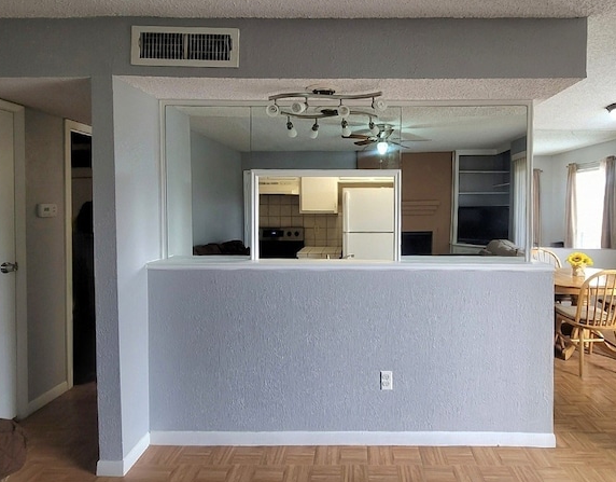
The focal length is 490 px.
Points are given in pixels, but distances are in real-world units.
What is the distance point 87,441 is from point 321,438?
1365mm

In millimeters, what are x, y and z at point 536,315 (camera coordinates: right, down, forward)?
(1283, 418, 2785)

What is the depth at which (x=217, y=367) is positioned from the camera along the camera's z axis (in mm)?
2769

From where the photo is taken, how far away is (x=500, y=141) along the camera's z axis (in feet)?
9.85

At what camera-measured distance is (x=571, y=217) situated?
273 inches

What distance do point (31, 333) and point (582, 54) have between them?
359 centimetres

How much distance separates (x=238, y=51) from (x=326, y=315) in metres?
1.47

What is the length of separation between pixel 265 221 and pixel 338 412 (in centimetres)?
118

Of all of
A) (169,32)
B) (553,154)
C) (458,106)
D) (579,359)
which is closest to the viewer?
(169,32)

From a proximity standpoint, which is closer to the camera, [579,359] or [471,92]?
[471,92]

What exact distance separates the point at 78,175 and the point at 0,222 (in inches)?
35.0

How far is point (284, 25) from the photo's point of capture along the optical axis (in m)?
2.41

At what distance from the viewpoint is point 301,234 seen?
114 inches

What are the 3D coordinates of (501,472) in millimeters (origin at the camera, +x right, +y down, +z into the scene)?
(983, 1180, 2511)

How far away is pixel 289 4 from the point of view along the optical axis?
2.25 meters

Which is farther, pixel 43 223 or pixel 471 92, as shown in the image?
pixel 43 223

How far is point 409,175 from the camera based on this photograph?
9.65ft

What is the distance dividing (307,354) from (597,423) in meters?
1.93

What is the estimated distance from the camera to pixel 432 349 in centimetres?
279

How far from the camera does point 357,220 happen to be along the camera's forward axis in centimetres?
294

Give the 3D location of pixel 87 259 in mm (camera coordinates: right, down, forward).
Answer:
(-1769, 148, 3882)

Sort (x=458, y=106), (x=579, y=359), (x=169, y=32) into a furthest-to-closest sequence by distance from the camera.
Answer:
(x=579, y=359)
(x=458, y=106)
(x=169, y=32)

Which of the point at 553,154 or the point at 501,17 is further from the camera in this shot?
the point at 553,154
